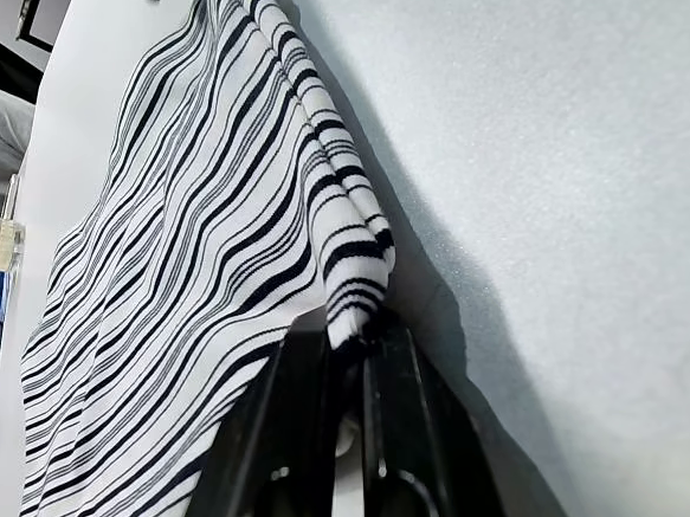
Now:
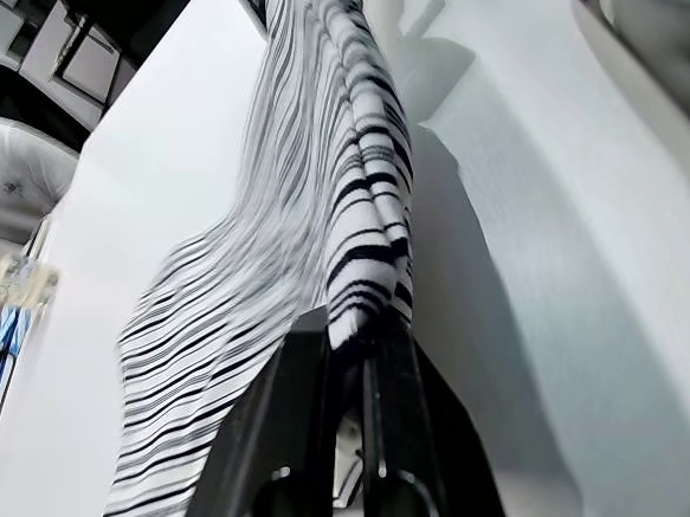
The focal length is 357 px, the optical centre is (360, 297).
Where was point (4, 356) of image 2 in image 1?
out of view
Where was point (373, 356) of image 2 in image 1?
on the gripper
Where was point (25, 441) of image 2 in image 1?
[12, 401]
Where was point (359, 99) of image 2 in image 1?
moved
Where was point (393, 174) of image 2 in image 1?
on the gripper
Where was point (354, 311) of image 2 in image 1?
moved
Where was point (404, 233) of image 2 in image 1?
on the gripper
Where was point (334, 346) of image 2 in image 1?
on the gripper
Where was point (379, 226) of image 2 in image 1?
moved
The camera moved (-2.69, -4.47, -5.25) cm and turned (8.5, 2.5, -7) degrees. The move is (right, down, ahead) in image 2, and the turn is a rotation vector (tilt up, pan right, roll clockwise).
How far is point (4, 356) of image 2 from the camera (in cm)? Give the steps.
In image 1: out of view, so can't triangulate
Estimated depth ~ 58.6 cm
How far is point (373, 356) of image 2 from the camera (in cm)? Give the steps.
In image 1: it moves with the camera, so can't triangulate
Estimated depth ~ 6.6 cm
